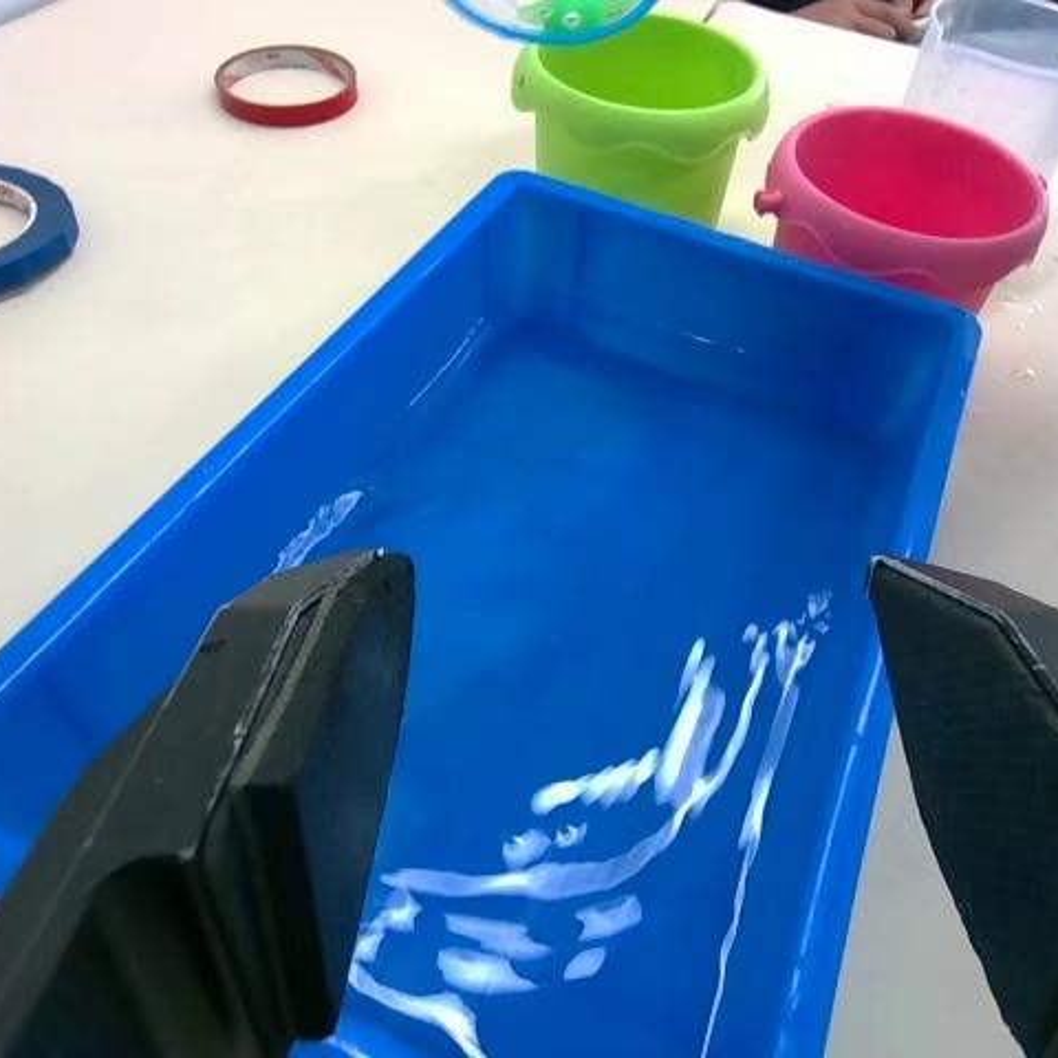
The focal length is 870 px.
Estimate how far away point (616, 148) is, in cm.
34.9
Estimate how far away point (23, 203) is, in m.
0.399
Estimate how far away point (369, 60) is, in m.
0.561
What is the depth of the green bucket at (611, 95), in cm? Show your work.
True size ≈ 9.7 cm
Opposite edges: (516, 65), (741, 136)
Size in pixels = √((741 − 516)² + (136 − 65)²) = 236 px
Depth = focal length × true size ÷ size in pixels = 870 × 9.7 ÷ 236 = 35.8 cm
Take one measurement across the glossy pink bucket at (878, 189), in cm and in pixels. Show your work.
True size ≈ 10.8 cm
Opposite edges: (774, 157), (1040, 240)
Size in pixels = √((1040 − 774)² + (240 − 157)²) = 279 px
